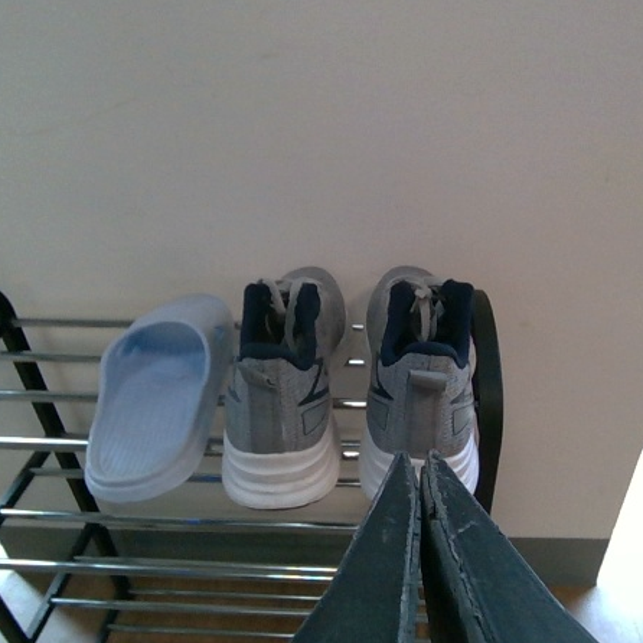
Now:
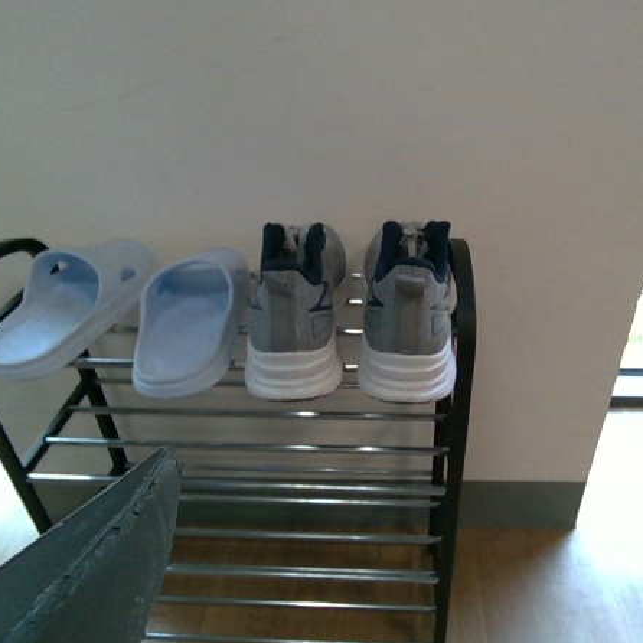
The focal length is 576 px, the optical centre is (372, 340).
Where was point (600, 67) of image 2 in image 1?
[607, 73]
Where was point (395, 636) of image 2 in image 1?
out of view
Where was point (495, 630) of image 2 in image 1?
out of view
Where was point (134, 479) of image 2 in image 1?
on the gripper
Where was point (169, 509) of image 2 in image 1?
on the gripper
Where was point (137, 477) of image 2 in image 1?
on the gripper
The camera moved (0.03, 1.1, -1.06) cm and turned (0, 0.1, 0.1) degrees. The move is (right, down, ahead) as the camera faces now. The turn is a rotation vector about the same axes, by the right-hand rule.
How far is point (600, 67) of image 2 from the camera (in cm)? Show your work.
Match in image 1: (607, 73)
Lens distortion: small
Without the rotation = (607, 73) rotated by (0, -0.1, -0.1) degrees = (605, 73)
Shift in y = 73 − 67 = 6 px, too small to triangulate
Depth ≈ 49.7 cm
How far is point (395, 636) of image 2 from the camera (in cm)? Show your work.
Match in image 1: out of view, so can't triangulate
Depth ≈ 81.4 cm
